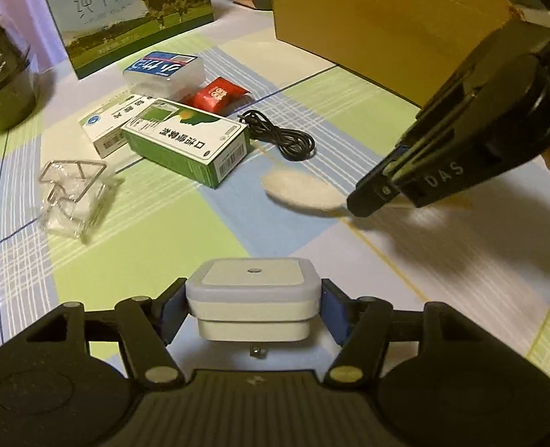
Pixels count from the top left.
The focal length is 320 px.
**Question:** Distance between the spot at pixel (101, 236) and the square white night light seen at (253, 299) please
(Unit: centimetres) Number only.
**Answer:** 17.5

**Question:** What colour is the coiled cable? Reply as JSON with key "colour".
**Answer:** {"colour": "black"}

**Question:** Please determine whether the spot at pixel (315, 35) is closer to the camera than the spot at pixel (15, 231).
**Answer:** No.

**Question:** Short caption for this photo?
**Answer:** Robot gripper above a cluttered table

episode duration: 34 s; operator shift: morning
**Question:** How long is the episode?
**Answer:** 34 s

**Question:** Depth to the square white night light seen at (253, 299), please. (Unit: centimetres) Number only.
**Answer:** 12.7

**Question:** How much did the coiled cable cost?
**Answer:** I can't tell the cable's price from a photo.

